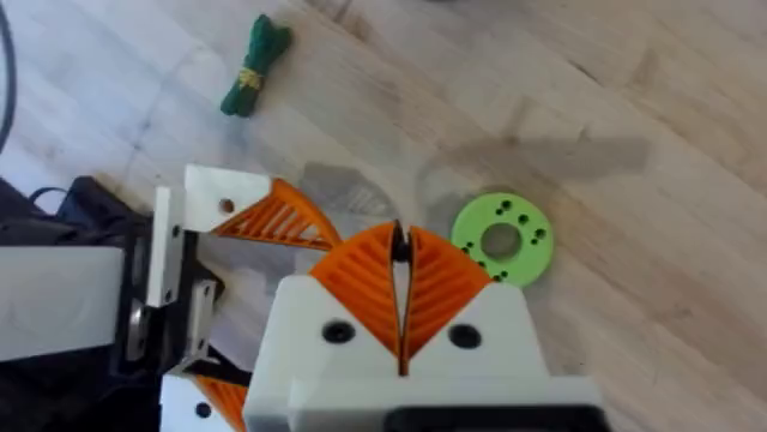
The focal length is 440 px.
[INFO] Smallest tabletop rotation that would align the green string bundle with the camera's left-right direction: 65 degrees
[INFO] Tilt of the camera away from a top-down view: 13 degrees
